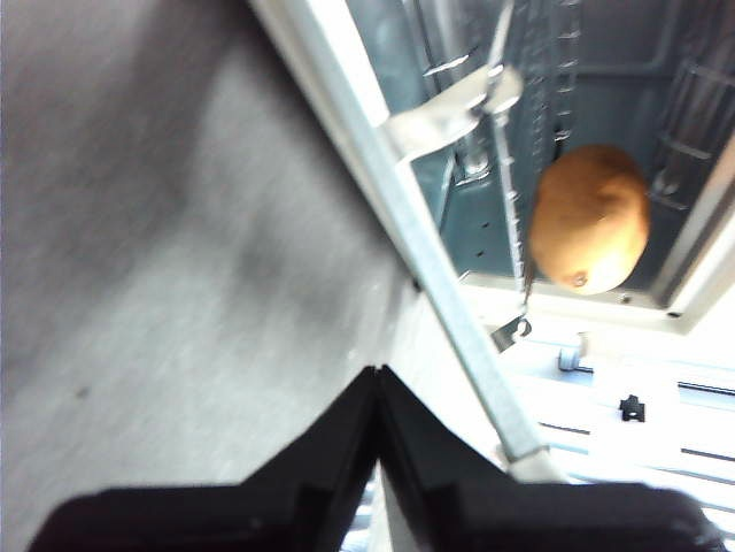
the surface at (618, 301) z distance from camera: 33.8 centimetres.
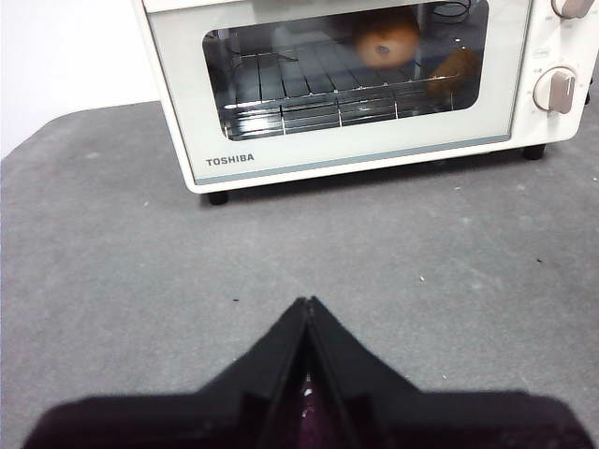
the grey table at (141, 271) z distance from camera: 34.9 centimetres.
